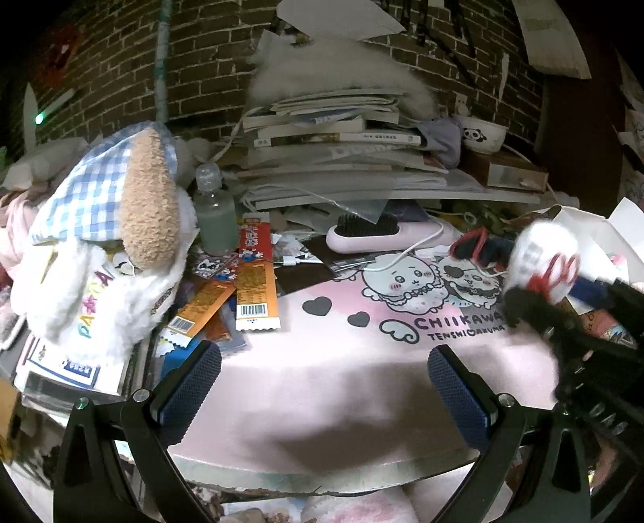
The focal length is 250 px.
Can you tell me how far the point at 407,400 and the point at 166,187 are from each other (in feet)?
0.802

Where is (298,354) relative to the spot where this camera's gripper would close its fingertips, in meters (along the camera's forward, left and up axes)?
(0.074, 0.020, -0.034)

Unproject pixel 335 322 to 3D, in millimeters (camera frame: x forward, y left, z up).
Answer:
(233, -14, -46)

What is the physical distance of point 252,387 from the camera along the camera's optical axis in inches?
6.94

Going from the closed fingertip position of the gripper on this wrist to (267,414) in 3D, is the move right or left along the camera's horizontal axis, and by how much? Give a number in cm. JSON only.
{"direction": "left", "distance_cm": 4.0}

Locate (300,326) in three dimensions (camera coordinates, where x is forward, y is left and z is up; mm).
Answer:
(228, 19, -49)

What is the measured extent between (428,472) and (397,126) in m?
0.463

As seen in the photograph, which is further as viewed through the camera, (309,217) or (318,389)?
(309,217)

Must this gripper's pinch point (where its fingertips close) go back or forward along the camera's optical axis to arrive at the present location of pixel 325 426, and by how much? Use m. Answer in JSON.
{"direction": "forward", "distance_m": 0.026}

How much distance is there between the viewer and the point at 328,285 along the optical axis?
10.75 inches

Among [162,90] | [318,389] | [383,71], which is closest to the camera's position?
[318,389]

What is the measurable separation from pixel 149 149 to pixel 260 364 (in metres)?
0.197

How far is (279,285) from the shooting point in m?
0.265

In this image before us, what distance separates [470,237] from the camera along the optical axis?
0.160 m

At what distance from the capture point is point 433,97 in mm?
392

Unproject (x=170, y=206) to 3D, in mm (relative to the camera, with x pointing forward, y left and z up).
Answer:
(144, 104, 46)

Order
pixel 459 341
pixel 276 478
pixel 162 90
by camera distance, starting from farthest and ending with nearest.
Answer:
pixel 162 90 > pixel 459 341 > pixel 276 478

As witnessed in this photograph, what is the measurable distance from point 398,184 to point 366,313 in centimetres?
19.2

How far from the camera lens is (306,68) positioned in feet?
1.073

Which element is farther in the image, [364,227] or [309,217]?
[309,217]

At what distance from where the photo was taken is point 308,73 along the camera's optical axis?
1.079 ft

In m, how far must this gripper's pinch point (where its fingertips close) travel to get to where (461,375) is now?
0.075

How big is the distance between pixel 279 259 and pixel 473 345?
0.236m

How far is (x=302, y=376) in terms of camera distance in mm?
188

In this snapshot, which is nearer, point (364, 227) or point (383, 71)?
point (364, 227)

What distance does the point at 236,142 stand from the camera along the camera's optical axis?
0.374 m

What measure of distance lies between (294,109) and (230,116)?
34.8 centimetres
